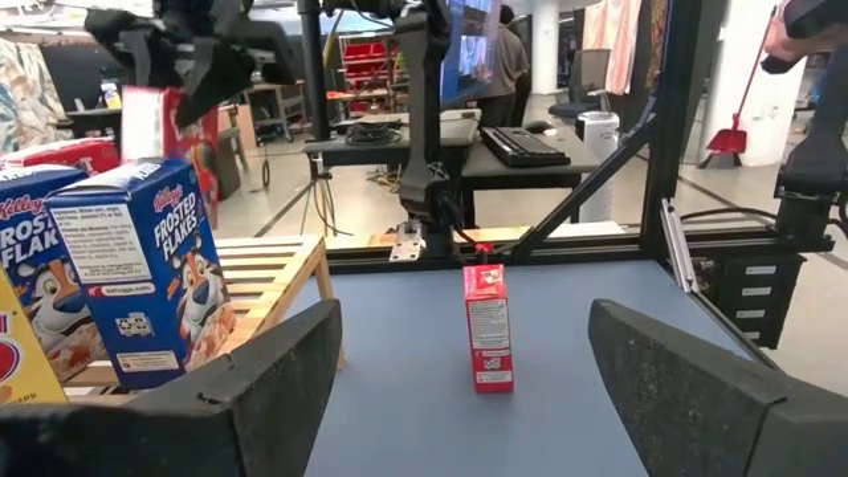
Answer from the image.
**Question:** Hey, is the blue cereal box at (127, 213) within 4 in of your fingertips right now? (Y/N)
**Answer:** N

**Question:** How far is the yellow box at (31, 384) displaced sideways from the gripper fingers?
**Answer:** 6.8 in left

**Question:** Relative to my fingertips, how far to the side is the small red cardboard cereal box at (154, 138)?
**Answer:** 9.3 in left

